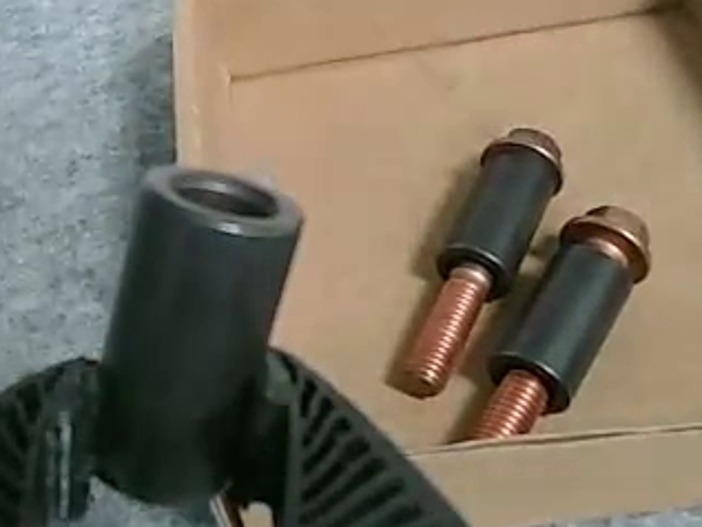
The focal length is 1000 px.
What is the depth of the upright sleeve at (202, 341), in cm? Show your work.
True size ≈ 1.9 cm
Opposite edges: (111, 320), (266, 356)
Apparent size = sqrt((266 - 111)^2 + (356 - 320)^2) = 159 px
Depth = focal length * true size / apparent size = 1000 * 1.9 / 159 = 11.9 cm
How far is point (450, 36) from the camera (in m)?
0.30
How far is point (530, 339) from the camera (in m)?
0.21
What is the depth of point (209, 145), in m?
0.25
